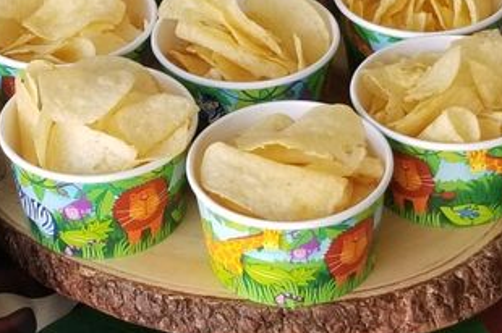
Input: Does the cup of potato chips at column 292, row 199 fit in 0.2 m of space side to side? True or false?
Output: true
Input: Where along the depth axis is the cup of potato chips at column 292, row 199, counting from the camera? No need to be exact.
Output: 1.5 m
